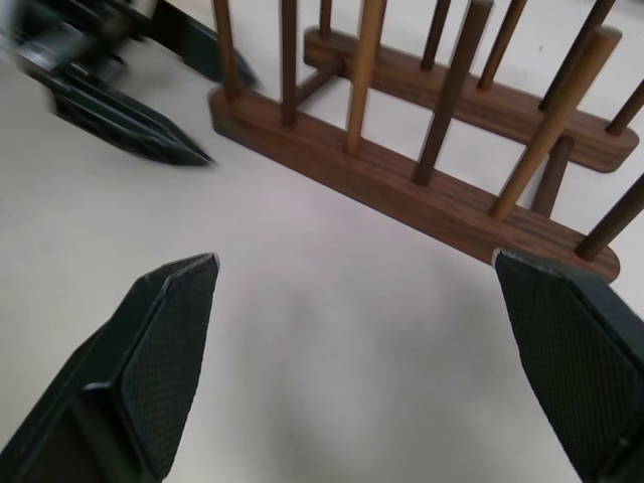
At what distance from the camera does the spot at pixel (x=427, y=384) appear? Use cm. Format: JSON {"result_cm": 14.1}
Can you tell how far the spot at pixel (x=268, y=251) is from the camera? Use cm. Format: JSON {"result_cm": 17.8}
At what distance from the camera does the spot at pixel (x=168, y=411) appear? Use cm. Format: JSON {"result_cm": 7.1}
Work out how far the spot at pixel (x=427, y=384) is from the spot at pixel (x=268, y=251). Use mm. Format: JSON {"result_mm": 85}
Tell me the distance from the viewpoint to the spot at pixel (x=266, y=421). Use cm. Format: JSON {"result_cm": 13.2}
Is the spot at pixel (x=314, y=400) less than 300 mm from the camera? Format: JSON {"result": true}
